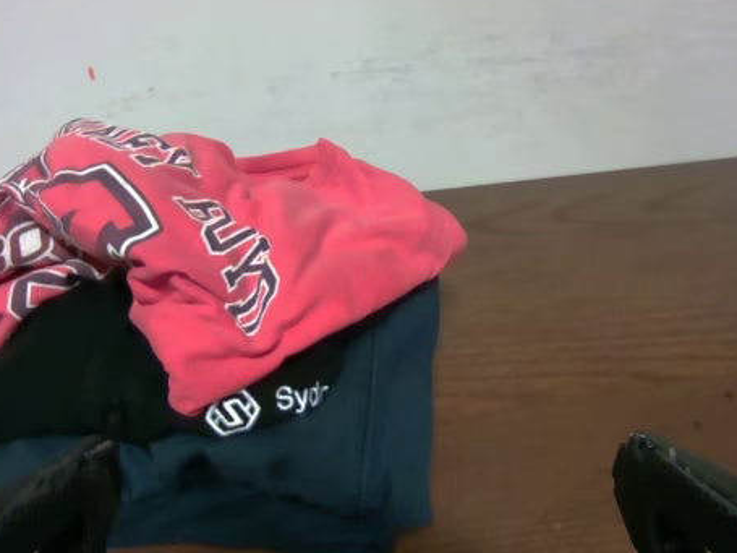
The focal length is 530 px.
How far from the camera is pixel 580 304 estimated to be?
1.368 ft

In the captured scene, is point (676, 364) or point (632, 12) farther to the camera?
point (632, 12)

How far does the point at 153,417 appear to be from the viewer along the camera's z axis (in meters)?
0.236

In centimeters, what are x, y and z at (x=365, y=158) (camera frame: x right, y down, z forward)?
(-0.4, -13.4, 59.7)

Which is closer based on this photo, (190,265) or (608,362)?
(190,265)

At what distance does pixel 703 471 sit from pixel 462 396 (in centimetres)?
27.1

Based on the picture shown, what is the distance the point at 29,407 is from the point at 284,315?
127mm

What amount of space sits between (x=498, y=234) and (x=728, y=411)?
0.850 ft

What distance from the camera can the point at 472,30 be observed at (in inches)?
21.35

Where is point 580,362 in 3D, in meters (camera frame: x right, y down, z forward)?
(0.146, 0.059, 0.360)

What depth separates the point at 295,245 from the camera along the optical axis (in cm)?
29.0

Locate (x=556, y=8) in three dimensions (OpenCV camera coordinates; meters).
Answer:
(0.195, -0.278, 0.541)

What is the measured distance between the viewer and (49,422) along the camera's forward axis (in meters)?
0.247

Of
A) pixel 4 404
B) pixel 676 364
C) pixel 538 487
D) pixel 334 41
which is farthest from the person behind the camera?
pixel 334 41

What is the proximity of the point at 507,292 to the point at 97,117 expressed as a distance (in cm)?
44.5

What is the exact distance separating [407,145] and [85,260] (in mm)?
405

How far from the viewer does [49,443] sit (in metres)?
0.250

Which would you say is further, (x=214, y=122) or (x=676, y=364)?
(x=214, y=122)

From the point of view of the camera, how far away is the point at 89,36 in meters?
0.502

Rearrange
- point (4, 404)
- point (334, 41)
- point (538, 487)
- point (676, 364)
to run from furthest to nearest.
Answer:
1. point (334, 41)
2. point (676, 364)
3. point (538, 487)
4. point (4, 404)

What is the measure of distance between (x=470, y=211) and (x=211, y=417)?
0.405m

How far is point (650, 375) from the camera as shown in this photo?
345 mm

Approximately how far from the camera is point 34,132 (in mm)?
540
